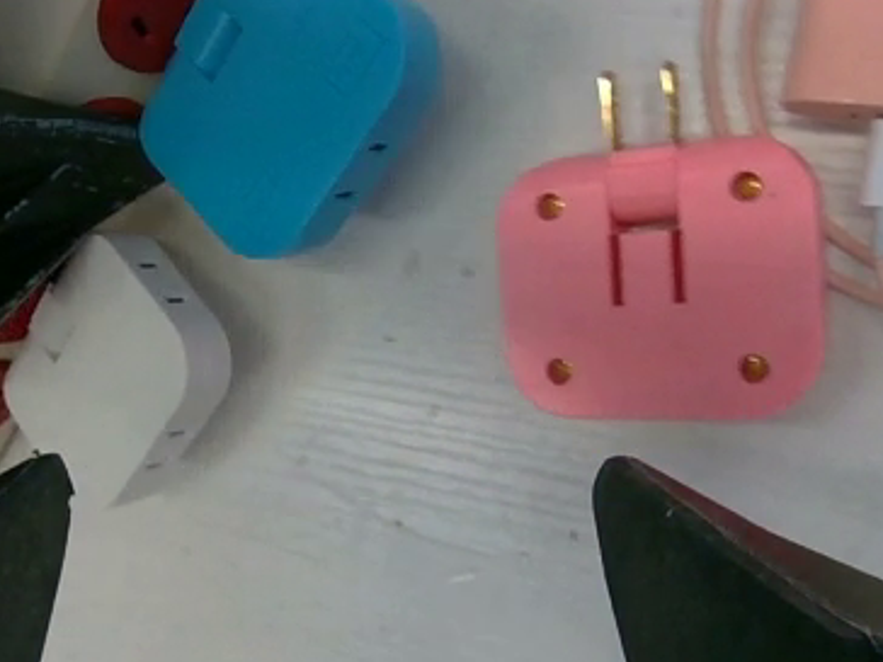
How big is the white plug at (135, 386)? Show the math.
Physical size ≈ 5.5 cm
Edge pixels: (46, 297), (190, 441)
Apparent size = √((190 - 46)² + (441 - 297)²) = 204 px
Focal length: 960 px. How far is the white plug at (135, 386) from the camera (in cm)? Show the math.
Distance from the camera = focal length × physical size / apparent size = 960 × 5.5 / 204 = 25.9 cm
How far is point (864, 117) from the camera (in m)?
0.178
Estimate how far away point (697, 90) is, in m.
0.203
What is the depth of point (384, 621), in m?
0.257
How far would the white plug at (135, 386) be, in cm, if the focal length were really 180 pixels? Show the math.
Distance from the camera = focal length × physical size / apparent size = 180 × 5.5 / 204 = 4.9 cm
